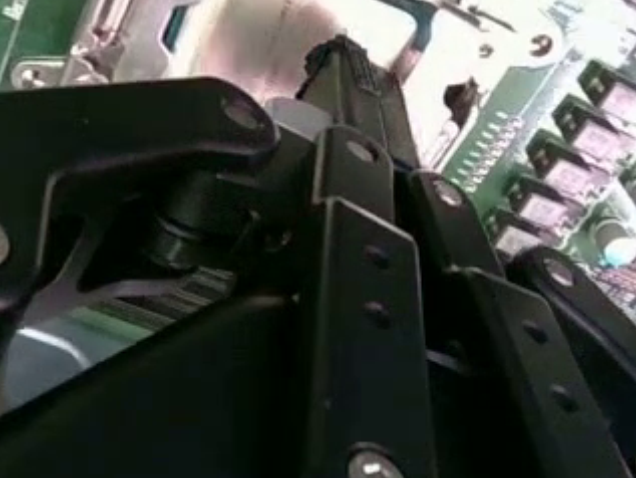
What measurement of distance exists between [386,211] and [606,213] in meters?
0.10

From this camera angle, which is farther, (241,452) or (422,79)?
(422,79)

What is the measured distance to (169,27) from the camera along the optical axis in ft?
0.52

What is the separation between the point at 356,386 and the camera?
0.07 meters

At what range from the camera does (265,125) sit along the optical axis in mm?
117

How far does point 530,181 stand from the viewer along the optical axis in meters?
0.19

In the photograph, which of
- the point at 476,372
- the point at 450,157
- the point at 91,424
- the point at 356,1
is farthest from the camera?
the point at 450,157

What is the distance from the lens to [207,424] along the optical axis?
7.4 centimetres

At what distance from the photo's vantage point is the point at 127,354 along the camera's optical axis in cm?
7.7

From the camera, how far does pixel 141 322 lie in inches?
8.40

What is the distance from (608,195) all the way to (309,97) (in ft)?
0.27

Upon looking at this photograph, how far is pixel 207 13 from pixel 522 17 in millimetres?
66

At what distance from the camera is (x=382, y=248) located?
0.322 ft

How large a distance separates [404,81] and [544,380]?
91 mm

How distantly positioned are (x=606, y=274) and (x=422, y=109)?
0.247ft

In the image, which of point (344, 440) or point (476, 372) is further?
point (476, 372)

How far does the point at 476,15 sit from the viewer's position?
162mm

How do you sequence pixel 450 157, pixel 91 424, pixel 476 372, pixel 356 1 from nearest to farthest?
pixel 91 424, pixel 476 372, pixel 356 1, pixel 450 157

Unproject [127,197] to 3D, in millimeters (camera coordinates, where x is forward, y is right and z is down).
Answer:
(103, -25, -5)

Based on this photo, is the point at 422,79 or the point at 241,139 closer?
the point at 241,139

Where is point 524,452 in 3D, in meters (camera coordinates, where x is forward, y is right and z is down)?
(0.083, 0.021, 0.021)

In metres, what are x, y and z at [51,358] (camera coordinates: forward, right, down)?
(0.204, -0.068, 0.030)
